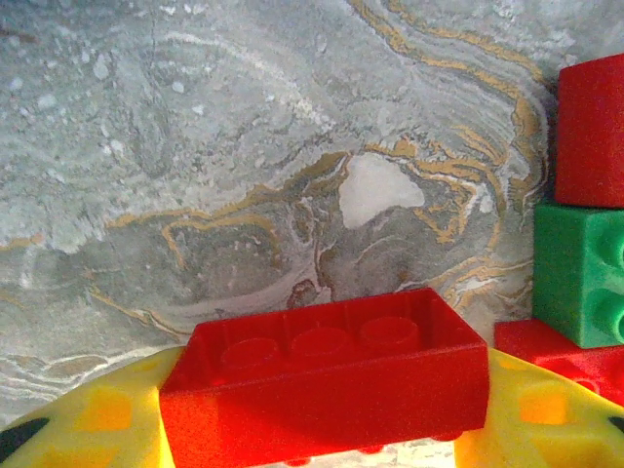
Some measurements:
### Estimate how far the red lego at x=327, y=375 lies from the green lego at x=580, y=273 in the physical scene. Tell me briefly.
It comes to 6.1cm.

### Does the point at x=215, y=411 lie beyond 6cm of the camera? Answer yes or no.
yes

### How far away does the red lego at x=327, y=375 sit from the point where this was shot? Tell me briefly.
7.6cm or so.

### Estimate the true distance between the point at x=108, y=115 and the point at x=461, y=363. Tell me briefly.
About 9.8cm apart.

